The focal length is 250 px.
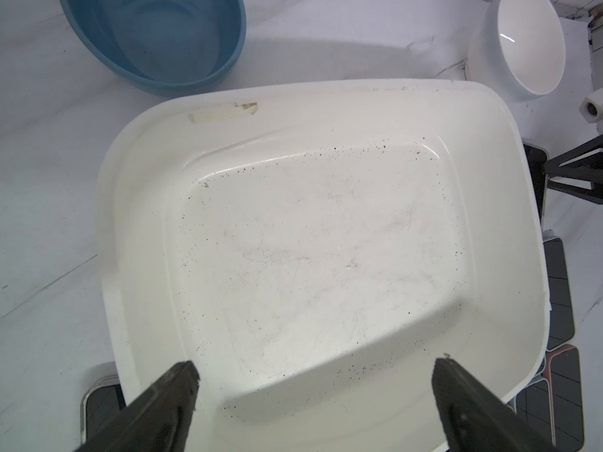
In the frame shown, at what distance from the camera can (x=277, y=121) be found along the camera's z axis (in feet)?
0.63

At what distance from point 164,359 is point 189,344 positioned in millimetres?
36

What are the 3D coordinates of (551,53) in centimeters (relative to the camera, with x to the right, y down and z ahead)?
(31.0, -20.2, 31.0)

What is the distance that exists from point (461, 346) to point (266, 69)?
1.151ft

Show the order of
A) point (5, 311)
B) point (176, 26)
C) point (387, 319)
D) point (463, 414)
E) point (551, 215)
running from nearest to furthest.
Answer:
point (463, 414), point (5, 311), point (176, 26), point (387, 319), point (551, 215)

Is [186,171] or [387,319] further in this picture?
[387,319]

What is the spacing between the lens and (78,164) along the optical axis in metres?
0.20

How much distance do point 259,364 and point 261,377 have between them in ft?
0.04

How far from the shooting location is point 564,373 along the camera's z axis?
37.1 centimetres

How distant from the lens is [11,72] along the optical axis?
18.5 cm

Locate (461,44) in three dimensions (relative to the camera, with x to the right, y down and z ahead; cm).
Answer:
(21.0, -22.4, 33.1)

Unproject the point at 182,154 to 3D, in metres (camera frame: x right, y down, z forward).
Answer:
(-0.087, -0.049, 0.188)

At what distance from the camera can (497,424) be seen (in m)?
0.06

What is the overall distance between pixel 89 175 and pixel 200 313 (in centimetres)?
13.4

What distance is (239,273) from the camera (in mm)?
231

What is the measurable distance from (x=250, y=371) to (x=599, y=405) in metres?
0.60

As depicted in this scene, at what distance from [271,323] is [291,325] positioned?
2.0 cm

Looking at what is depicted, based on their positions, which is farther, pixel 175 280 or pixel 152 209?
pixel 175 280

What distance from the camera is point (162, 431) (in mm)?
73

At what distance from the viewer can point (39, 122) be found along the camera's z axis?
18.9 centimetres

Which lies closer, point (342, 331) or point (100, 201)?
point (100, 201)

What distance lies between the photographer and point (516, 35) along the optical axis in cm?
31.9

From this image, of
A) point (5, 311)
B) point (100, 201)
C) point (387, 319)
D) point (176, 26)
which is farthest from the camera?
point (387, 319)
